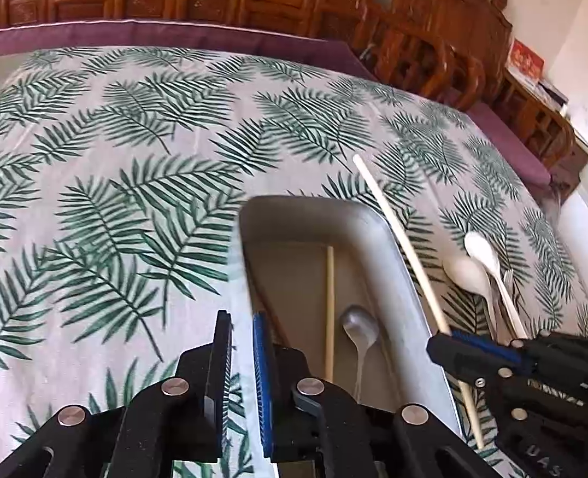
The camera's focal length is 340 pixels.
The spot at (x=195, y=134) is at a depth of 13.7 in.
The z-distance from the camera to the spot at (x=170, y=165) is 12.1 in.
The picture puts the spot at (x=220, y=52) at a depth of 20.5 in.
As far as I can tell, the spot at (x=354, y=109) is 20.2 in from the camera.
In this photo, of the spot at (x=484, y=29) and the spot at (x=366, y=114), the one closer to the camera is the spot at (x=366, y=114).
